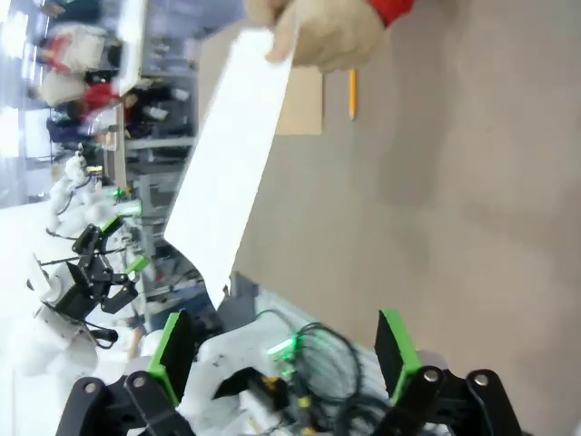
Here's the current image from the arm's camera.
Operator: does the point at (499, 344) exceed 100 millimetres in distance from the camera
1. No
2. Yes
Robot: 2
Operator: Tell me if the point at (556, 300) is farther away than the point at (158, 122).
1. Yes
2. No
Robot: 2
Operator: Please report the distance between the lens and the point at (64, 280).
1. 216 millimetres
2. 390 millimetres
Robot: 2
